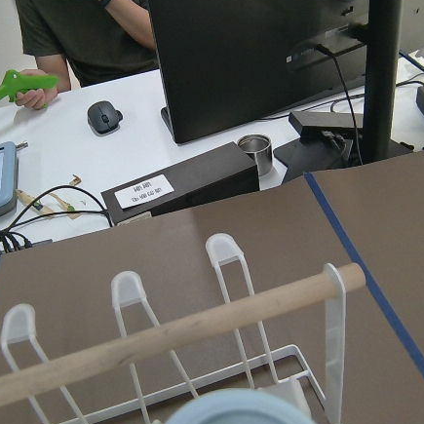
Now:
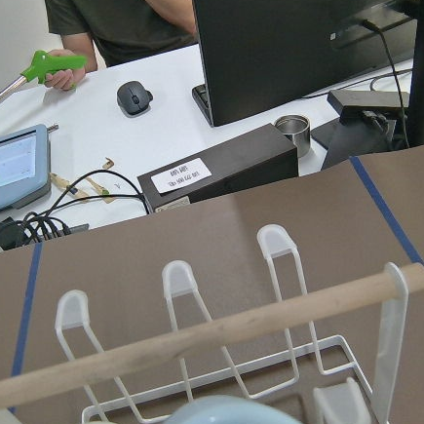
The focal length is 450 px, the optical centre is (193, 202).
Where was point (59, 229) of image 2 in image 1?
[21, 244]
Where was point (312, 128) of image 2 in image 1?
[274, 147]
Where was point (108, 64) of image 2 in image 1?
[82, 85]
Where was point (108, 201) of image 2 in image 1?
[73, 217]
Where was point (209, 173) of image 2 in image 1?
[171, 188]
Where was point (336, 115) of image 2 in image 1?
[297, 135]
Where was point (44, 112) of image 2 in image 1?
[14, 130]
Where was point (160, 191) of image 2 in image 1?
[122, 206]
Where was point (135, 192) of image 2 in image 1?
[100, 208]
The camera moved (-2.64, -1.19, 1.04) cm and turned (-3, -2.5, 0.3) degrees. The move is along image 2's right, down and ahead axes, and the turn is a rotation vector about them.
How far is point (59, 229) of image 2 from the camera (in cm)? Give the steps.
Match in image 1: (21, 244)
Lens distortion: small
With the camera's turn undone = (21, 244) rotated by (3, 2.5, -0.3) degrees = (44, 221)
Disparity in x = 44 - 59 = -15 px
Pixels from centre = 44 - 193 = -149 px
Depth = (focal length * move right - pixels from centre * move ahead) / disparity = (450 * (-2.64) - (-149) * 1.04) / (-15) = (-1188 - (-154.96)) / (-15) = -1033.04 / (-15) = 68.9 cm
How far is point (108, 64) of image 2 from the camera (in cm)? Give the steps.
Match in image 1: (82, 85)
Lens distortion: small
With the camera's turn undone = (82, 85) rotated by (3, 2.5, -0.3) degrees = (100, 61)
Disparity in x = 100 - 108 = -8 px, too small to triangulate
Depth ≈ 142.9 cm
